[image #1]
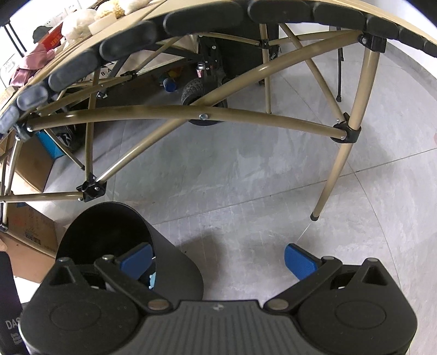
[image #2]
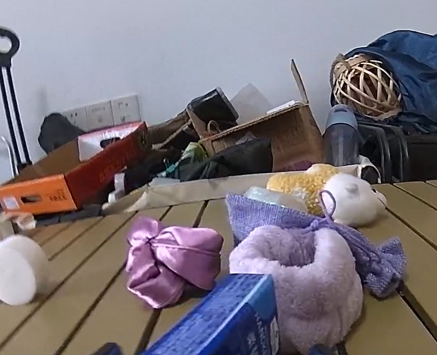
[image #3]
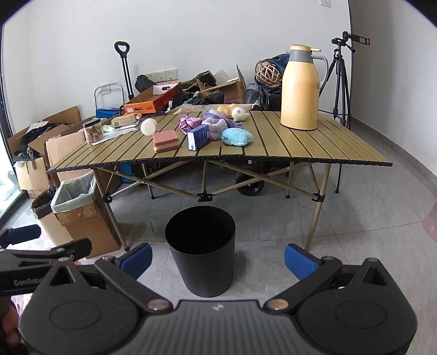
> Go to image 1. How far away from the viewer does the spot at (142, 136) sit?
79.5 cm
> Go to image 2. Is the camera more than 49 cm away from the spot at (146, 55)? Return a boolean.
true
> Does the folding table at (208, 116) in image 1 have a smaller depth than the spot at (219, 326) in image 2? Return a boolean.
false
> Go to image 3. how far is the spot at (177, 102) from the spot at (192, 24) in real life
71.6 cm
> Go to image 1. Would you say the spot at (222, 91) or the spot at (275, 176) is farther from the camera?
the spot at (275, 176)
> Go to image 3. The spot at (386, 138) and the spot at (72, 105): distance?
362.1 cm
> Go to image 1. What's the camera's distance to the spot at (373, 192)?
50.3 cm
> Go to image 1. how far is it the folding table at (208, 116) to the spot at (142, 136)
70.4 cm
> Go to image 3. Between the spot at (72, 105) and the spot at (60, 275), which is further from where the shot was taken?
the spot at (72, 105)
